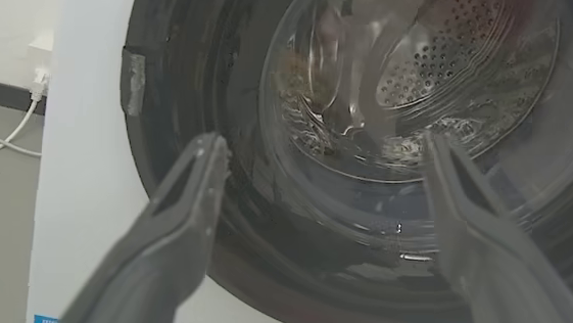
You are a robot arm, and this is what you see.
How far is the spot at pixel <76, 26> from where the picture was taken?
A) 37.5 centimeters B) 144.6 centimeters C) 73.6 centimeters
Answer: A) 37.5 centimeters
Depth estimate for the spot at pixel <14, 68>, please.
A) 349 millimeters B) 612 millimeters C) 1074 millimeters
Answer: C) 1074 millimeters
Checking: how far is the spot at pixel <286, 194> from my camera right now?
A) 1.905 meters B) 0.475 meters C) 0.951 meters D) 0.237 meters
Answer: B) 0.475 meters
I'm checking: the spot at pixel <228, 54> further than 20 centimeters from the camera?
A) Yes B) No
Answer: A) Yes
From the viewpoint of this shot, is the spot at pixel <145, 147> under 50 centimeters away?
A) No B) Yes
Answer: B) Yes
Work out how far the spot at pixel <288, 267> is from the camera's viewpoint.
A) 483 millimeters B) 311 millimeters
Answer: A) 483 millimeters
